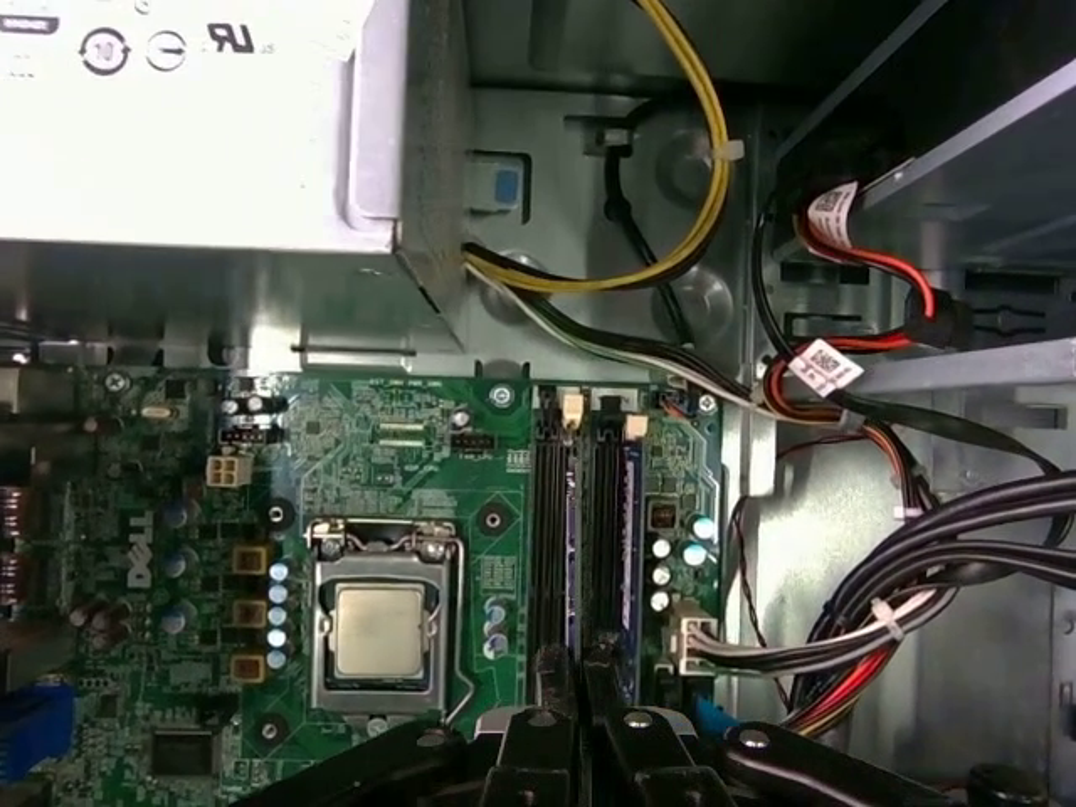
To be horizontally centred in the photo, the motherboard seen at (290, 567) would need to move right.
Measured along the camera's axes, the move that sends the CPU socket seen at (382, 612) to where the motherboard seen at (290, 567) is comes to 3.2 centimetres to the left, 1.5 centimetres up and 0.2 centimetres forward.
